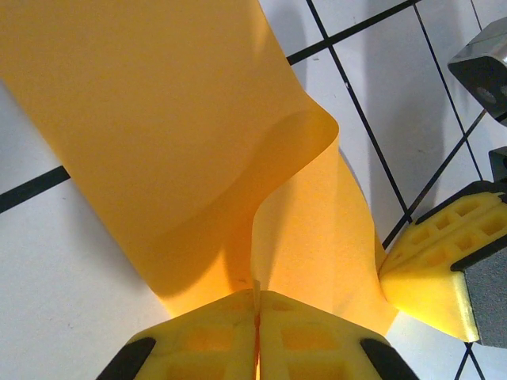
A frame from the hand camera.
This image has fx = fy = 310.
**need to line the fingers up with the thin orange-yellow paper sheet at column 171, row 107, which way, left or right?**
left

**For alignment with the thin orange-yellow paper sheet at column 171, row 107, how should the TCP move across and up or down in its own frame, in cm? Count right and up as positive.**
-2.8, 5.1

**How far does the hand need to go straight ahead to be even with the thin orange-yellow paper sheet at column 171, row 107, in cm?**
3.6

